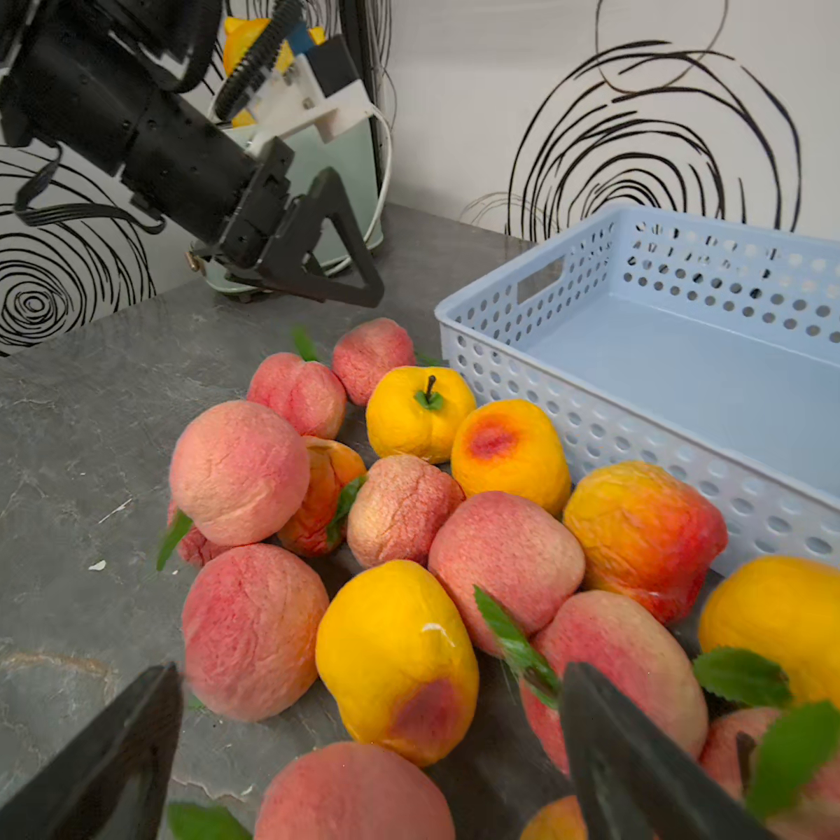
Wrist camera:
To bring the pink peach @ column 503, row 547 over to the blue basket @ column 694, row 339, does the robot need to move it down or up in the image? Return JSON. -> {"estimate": "up"}
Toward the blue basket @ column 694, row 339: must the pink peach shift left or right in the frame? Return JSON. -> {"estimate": "right"}
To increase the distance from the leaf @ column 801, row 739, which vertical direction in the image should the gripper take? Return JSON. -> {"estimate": "up"}
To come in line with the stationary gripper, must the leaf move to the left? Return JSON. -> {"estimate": true}
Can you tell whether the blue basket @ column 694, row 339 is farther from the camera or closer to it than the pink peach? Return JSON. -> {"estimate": "farther"}
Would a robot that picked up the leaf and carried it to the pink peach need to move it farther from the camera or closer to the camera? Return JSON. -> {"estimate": "farther"}
